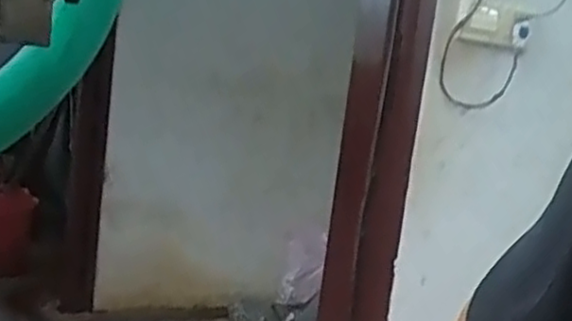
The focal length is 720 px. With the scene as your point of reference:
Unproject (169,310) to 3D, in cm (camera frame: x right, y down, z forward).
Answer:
(-45.3, 58.5, 281.2)

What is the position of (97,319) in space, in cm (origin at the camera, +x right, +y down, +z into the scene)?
(-73.8, 62.6, 283.9)

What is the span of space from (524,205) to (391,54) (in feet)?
1.695

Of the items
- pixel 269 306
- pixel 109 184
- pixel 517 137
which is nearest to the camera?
pixel 517 137

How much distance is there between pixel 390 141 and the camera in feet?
4.843

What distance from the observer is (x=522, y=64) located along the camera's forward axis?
58.88 inches

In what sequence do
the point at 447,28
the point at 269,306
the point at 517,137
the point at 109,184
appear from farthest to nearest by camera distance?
the point at 269,306 → the point at 109,184 → the point at 517,137 → the point at 447,28

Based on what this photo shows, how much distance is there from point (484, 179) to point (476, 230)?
0.127 metres

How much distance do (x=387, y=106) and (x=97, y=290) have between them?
1495mm

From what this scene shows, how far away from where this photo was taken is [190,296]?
2840 mm

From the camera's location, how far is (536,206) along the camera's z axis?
1671 millimetres

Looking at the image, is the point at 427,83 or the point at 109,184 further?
the point at 109,184

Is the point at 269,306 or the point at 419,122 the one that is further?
the point at 269,306

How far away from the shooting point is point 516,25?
57.43 inches

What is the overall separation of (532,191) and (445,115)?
342 mm

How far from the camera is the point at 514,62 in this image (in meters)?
1.487

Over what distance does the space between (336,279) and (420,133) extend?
38.6 centimetres

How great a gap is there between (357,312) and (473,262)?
0.964 ft

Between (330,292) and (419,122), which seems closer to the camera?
(419,122)

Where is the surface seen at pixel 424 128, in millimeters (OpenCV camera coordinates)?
(285, -65, 1478)

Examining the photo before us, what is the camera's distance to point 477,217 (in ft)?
5.300

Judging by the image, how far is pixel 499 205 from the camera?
1.629 meters

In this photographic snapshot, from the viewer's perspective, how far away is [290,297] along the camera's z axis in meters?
2.770
